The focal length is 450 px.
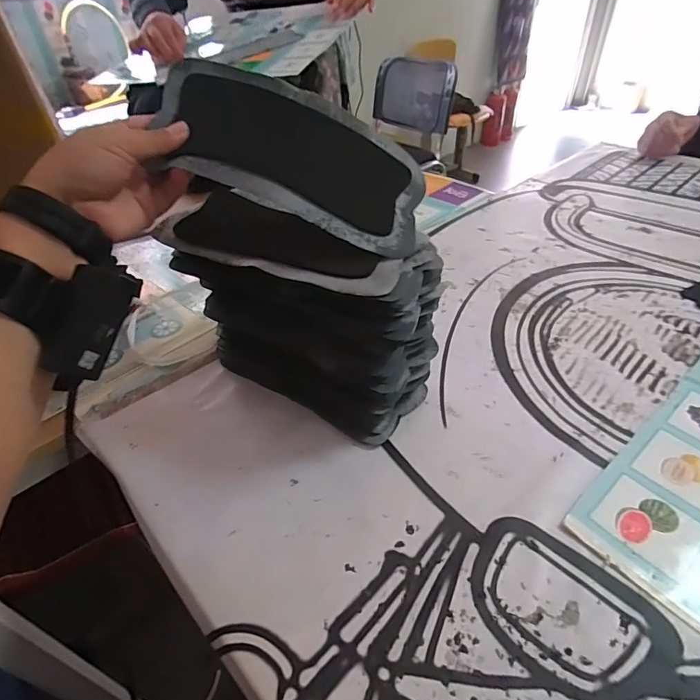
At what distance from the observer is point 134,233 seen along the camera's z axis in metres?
0.333

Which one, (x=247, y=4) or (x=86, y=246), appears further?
(x=247, y=4)

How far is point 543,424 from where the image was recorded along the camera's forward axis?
435 millimetres

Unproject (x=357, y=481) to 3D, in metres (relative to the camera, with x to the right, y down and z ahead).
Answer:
(0.007, 0.116, 0.394)

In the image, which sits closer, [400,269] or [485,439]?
[400,269]

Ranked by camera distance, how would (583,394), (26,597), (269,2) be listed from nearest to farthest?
(583,394)
(26,597)
(269,2)

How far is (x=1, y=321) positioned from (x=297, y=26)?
94.2cm

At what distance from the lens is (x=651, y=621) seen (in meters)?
0.302

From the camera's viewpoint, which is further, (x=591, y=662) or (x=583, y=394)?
(x=583, y=394)

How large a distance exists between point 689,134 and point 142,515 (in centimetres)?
116.8

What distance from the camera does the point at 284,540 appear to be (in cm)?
35.8

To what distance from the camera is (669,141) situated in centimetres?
92.6

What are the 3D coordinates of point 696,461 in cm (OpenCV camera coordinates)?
(30.6, 9.9, 39.3)

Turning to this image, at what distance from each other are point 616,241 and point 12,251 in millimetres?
782

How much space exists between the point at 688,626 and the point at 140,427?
1.573ft

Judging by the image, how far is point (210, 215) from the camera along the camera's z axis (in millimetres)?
402

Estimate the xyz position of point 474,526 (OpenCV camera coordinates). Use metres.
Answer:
(0.100, 0.142, 0.357)

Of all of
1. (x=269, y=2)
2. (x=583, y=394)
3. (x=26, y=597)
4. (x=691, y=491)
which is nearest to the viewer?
(x=691, y=491)

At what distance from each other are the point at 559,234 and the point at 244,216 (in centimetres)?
55.1

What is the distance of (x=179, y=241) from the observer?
1.255 ft

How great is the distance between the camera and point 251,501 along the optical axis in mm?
384

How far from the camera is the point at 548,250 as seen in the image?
0.692 metres

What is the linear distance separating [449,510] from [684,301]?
44.8 centimetres
